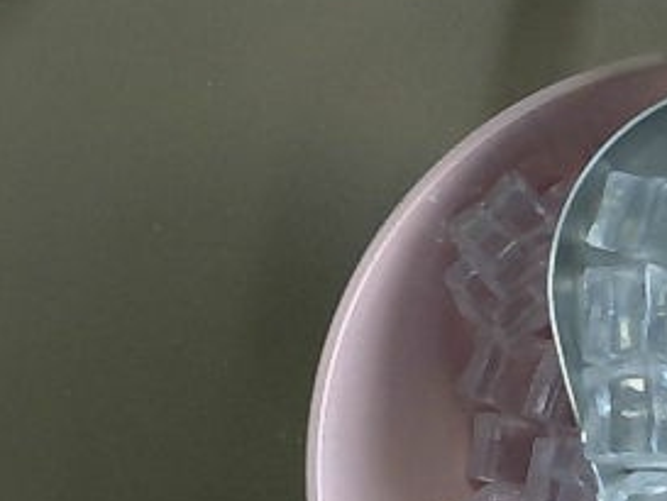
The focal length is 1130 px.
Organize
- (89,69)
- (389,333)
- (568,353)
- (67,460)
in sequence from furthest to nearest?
(89,69)
(67,460)
(389,333)
(568,353)

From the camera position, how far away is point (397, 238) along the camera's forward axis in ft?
0.885

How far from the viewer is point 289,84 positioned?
1.250ft

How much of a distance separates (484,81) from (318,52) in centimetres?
5.6

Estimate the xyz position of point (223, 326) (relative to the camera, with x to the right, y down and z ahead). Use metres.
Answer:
(-0.035, 0.025, 0.365)

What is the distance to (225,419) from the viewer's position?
1.178 ft

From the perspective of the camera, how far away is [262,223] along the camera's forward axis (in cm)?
37.2

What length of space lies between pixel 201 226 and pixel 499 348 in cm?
10.9

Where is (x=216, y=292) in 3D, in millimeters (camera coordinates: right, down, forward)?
(-38, 14, 368)

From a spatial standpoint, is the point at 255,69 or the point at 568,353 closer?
the point at 568,353

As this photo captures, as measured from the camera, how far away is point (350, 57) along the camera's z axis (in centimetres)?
38.1

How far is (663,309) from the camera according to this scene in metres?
0.268

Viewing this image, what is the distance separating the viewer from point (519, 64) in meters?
0.376

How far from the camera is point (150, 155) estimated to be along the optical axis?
379mm

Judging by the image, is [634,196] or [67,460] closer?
[634,196]

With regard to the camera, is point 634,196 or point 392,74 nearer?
point 634,196

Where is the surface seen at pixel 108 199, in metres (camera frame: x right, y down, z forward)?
(-0.073, -0.017, 0.377)

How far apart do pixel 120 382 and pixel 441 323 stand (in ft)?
0.360

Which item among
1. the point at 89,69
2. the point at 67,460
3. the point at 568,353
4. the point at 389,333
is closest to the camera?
the point at 568,353

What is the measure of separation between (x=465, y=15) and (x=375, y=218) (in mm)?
76

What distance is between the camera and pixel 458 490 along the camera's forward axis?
1.086 ft

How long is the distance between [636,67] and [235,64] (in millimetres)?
156

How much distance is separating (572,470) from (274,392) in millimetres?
105
